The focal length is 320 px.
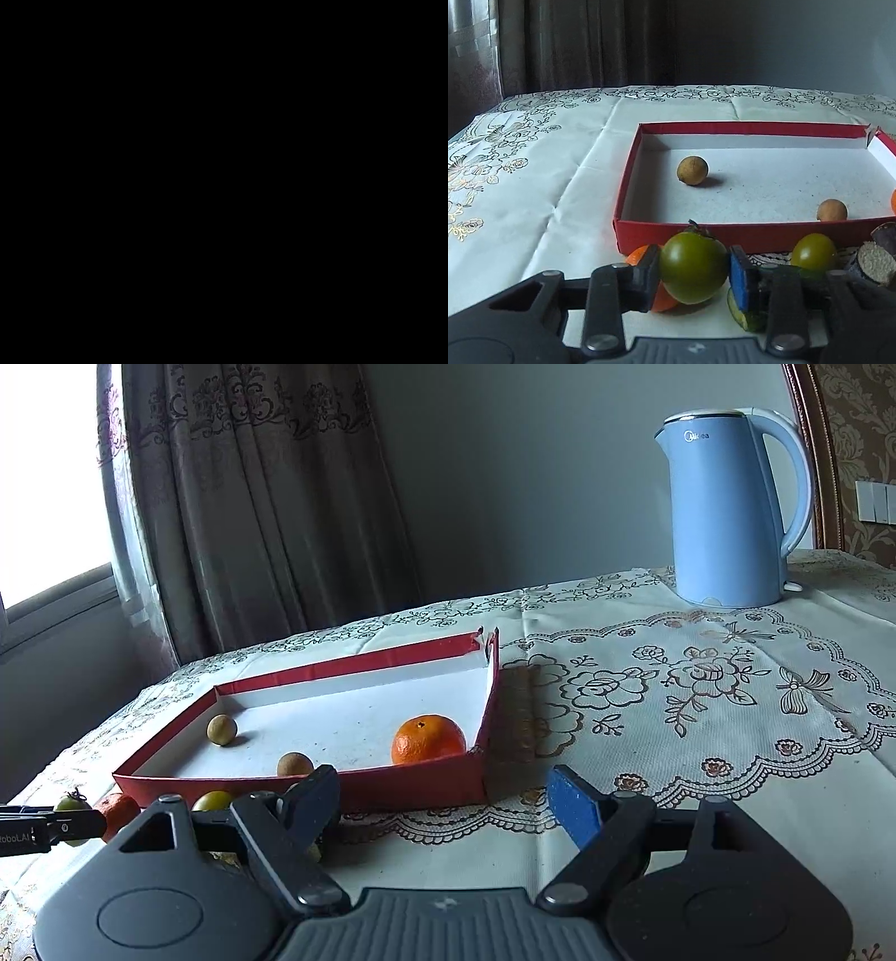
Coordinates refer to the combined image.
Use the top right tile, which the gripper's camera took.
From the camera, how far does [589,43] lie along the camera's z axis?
33.29 inches

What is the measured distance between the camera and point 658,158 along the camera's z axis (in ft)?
1.207

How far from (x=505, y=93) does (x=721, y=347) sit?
29.94 inches

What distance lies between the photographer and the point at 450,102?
659mm

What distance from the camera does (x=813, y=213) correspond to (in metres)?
0.276

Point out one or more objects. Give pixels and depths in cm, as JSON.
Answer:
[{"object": "red box", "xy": [650, 234], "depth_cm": 22.3}, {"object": "green tomato", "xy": [693, 267], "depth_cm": 12.9}]

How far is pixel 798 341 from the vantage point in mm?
59

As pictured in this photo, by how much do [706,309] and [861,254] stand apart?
0.369 ft

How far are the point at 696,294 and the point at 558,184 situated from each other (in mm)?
241

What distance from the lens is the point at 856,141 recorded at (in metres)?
0.379

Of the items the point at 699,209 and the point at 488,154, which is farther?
the point at 488,154

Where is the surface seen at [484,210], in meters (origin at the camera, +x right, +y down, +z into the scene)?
(-0.193, 0.030, 0.286)

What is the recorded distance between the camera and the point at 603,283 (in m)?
0.092

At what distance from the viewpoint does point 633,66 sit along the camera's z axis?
1.153 m

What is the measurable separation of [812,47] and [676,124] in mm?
940

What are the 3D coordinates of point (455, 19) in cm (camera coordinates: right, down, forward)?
(-54.0, -39.0, 56.6)

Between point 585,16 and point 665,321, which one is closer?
point 665,321
